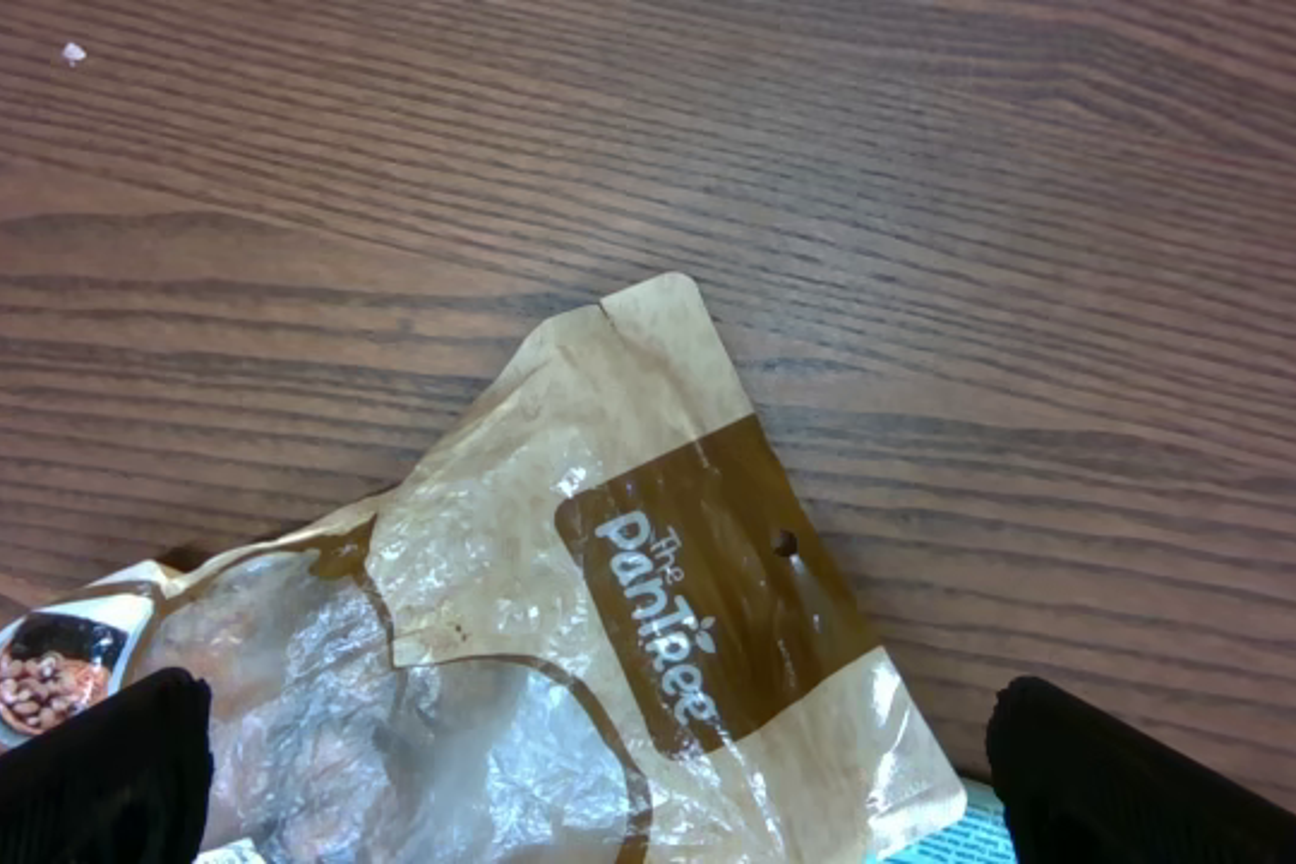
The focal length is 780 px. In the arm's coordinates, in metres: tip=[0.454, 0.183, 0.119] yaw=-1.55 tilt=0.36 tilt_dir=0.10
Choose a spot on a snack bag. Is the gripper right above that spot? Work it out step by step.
Snack bag: at (543, 663)
Spot straight below the gripper: (632, 548)
Offset right in the image: about -0.022 m
Offset up in the image: about -0.031 m
Image right, in the arm's axes = (cos(yaw), sin(yaw)) = (cos(-1.55), sin(-1.55)) = (0.021, -1.000)
Image up, in the arm's axes = (-sin(yaw), cos(yaw)) = (1.000, 0.021)
Move = offset right * image right + offset up * image up = -0.022 * (0.021, -1.000) + (-0.031) * (1.000, 0.021) = (-0.031, 0.021) m
Goal = tip + move = (0.454, 0.183) + (-0.031, 0.021) = (0.423, 0.204) m
Distance to move = sqrt((-0.031)^2 + 0.021^2) = 0.037 m
Lined up (within 0.02 m)? 0.037 >= 0.02, so no
